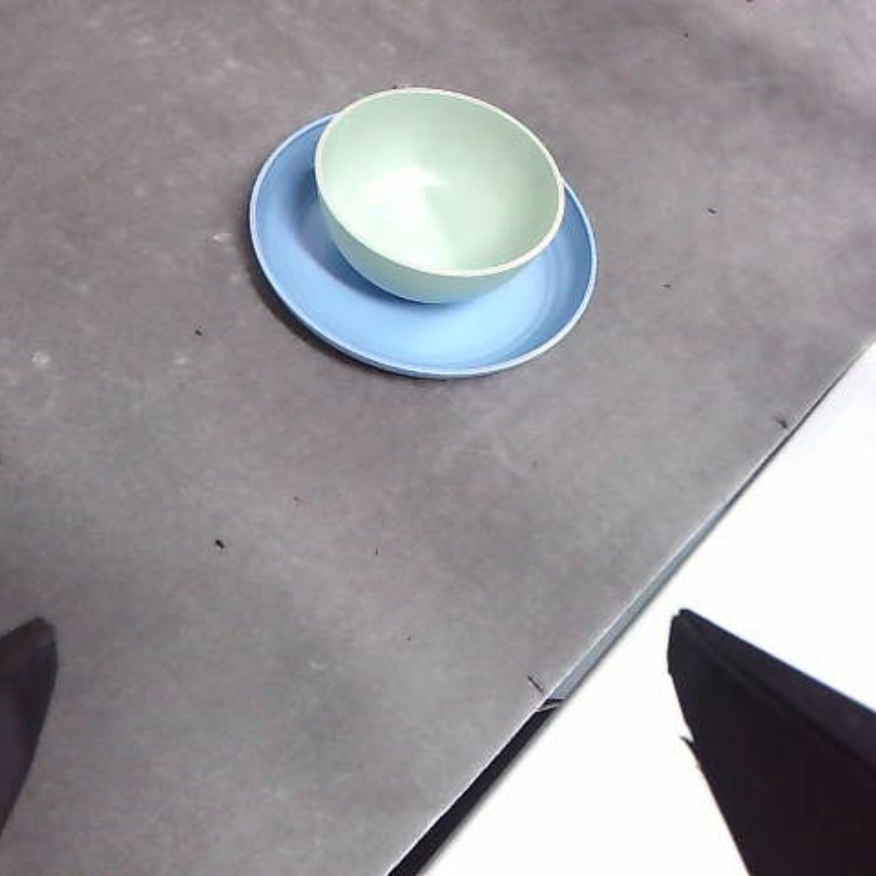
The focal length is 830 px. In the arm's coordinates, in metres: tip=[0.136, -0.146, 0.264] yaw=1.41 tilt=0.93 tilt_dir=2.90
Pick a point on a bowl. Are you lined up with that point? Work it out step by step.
Bowl: at (437, 192)
Spot straight below the gripper: (303, 848)
Error right in the image ~ 0.069 m
Error up in the image ~ 0.363 m
Image right, in the arm's axes = (cos(yaw), sin(yaw)) = (cos(1.41), sin(1.41)) = (0.160, 0.987)
Image up, in the arm's axes = (-sin(yaw), cos(yaw)) = (-0.987, 0.160)
Move = error right * image right + error up * image up = 0.069 * (0.160, 0.987) + 0.363 * (-0.987, 0.160) = (-0.347, 0.126) m
Target = tip + move = (0.136, -0.146) + (-0.347, 0.126) = (-0.211, -0.020) m
Length of the move = sqrt((-0.347)**2 + 0.126**2) = 0.369 m
Lined up (within 0.02 m)? 0.369 >= 0.02, so no
